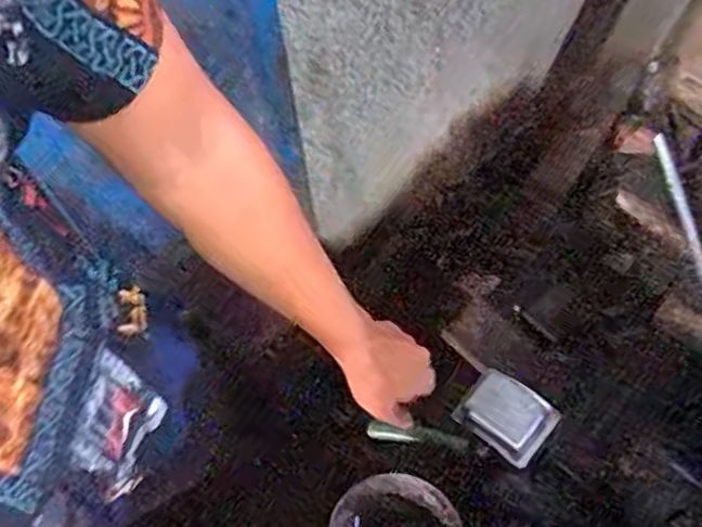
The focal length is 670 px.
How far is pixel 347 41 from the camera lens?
0.971 metres

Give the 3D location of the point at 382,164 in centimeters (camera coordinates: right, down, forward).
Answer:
(5.9, -18.4, 124.5)

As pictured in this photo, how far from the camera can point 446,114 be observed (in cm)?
131.3

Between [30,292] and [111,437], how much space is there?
0.158 m

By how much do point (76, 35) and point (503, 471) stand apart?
1.773ft

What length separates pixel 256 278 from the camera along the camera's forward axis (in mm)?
470

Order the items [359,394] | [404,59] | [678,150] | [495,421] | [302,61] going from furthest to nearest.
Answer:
[678,150] > [404,59] > [302,61] > [495,421] > [359,394]

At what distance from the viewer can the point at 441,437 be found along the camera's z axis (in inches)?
26.77

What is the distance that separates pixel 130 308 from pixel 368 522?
291 mm

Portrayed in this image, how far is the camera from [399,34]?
3.399ft

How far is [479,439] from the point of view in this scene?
67.0 cm

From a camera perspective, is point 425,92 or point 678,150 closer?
point 425,92

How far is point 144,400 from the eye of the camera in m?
0.488

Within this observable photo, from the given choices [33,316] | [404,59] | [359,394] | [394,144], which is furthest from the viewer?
[394,144]

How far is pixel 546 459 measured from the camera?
670 mm

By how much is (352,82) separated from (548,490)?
26.47 inches

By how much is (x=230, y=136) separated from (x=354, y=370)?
0.787 ft

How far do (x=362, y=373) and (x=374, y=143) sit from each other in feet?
2.279

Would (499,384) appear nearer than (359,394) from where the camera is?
No

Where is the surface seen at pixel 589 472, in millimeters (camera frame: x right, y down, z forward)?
(231, 202, 649)

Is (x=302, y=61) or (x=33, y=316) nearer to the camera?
(x=33, y=316)

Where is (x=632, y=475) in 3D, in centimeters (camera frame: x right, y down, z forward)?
(26.6, 20.1, 63.6)

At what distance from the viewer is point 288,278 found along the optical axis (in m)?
0.477
